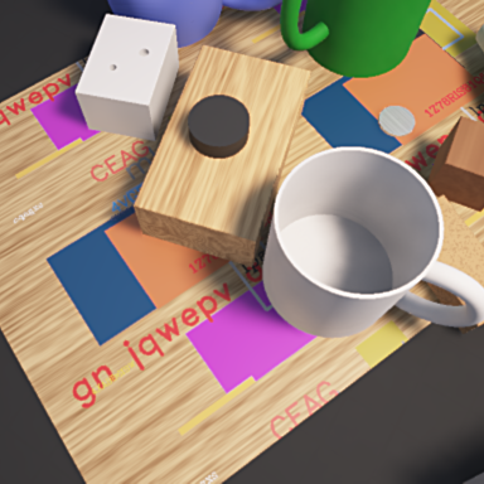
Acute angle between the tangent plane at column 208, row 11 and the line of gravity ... 8 deg
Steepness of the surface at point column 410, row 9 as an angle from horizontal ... 90 deg
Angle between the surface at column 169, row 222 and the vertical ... 1 deg
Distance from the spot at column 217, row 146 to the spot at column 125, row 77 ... 0.08 m
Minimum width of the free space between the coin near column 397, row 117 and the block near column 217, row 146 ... 0.05 m
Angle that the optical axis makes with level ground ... 67 deg
